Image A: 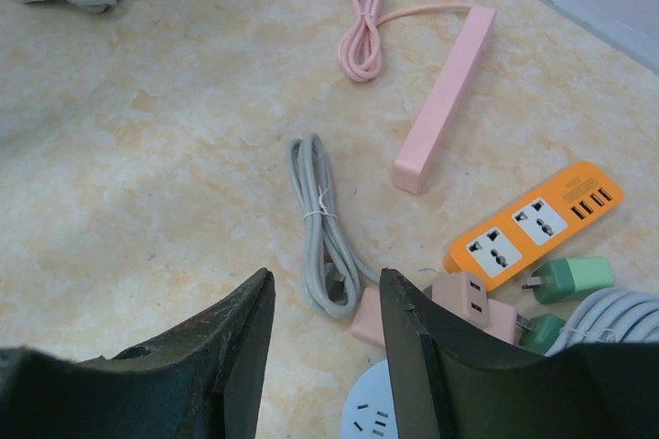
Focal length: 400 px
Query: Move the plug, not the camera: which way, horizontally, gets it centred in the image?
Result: Left
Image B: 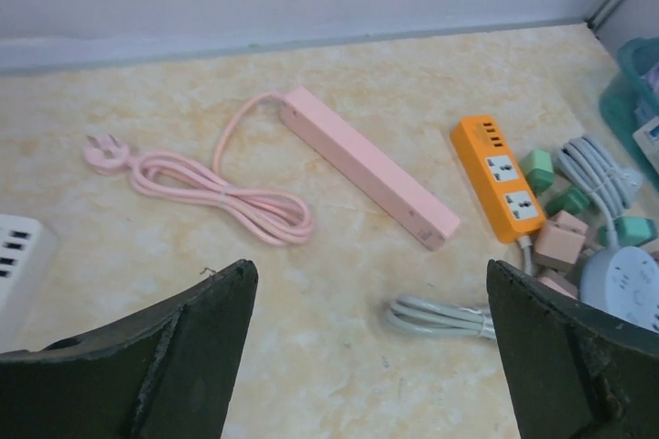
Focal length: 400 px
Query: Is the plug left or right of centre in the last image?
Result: Right
